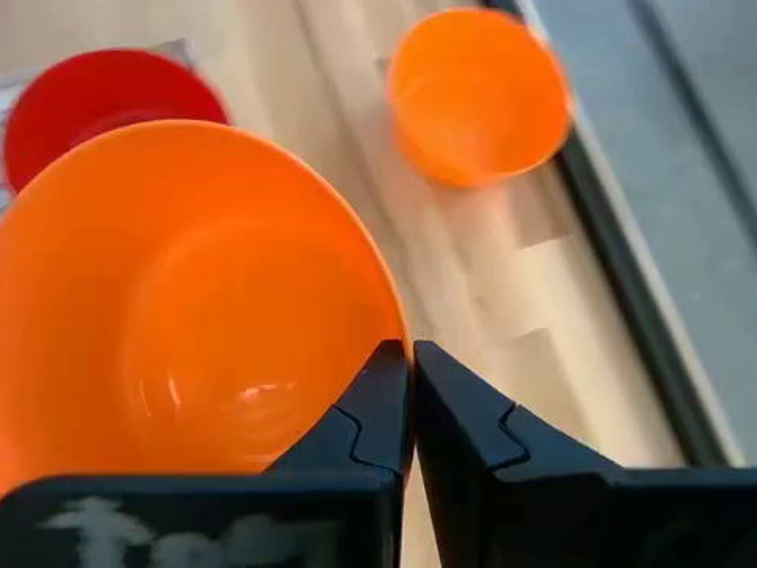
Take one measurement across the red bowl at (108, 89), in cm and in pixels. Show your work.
True size: about 10.5 cm
Edge pixels: (3, 138), (195, 75)
Size in the image = sqrt((195 - 3)^2 + (138 - 75)^2) = 202 px
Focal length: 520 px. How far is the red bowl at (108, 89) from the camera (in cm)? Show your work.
Distance from the camera = focal length * true size / size in the image = 520 * 10.5 / 202 = 27.0 cm
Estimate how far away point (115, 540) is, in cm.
3.6
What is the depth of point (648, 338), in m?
0.34
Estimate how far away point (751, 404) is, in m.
1.32
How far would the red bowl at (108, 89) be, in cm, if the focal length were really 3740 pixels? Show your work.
Distance from the camera = focal length * true size / size in the image = 3740 * 10.5 / 202 = 194.4 cm
